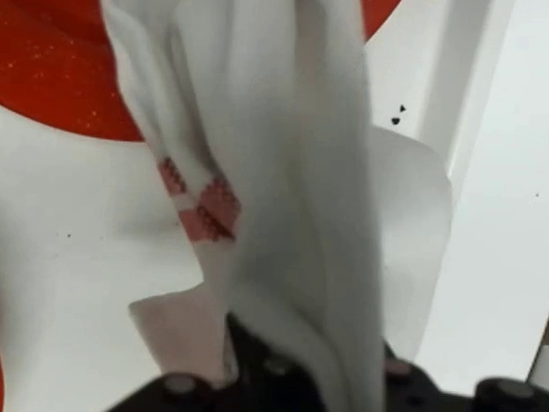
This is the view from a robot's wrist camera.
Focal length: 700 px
> I'd like the distance from the camera to the surface at (532,90). I need it in centimetres. A rough figure will do. Digits only.
42
> How much greater is the camera distance to the surface at (133,187) than to the surface at (58,71)? I need it in centimetres. A rough figure will do. Digits only.
5
> Depth to the surface at (449,32), please. I need it in centimetres. A rough figure will do. Digits only.
37
